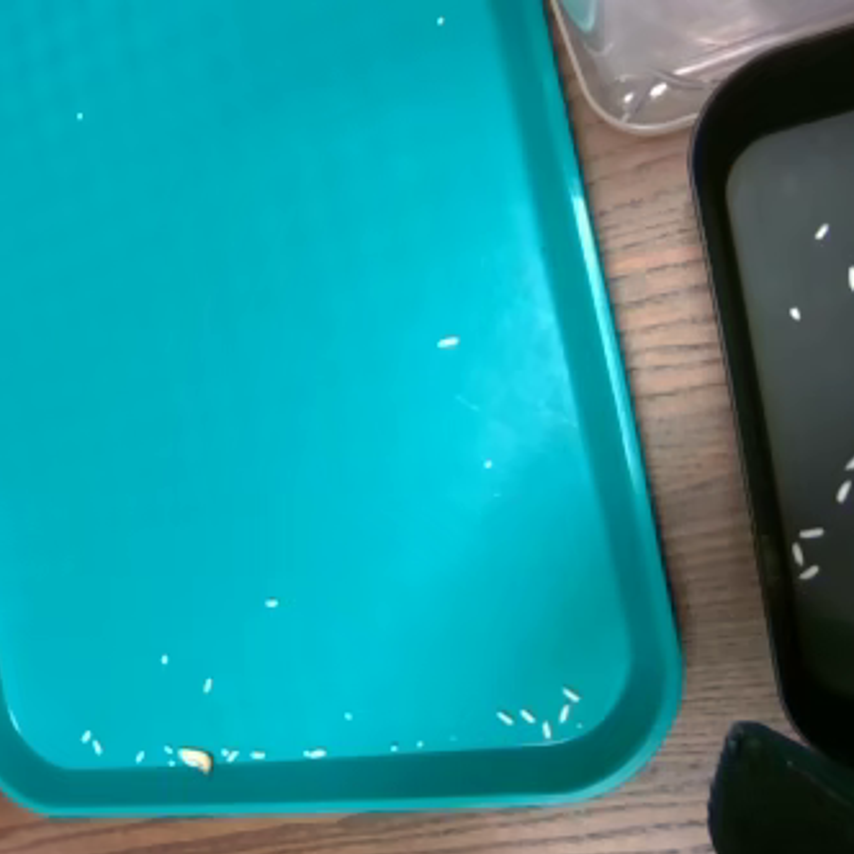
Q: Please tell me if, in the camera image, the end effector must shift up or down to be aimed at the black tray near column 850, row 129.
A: up
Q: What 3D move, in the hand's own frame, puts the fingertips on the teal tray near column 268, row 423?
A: 17 mm to the left, 46 mm down, 218 mm forward
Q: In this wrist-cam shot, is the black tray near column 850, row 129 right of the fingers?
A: yes
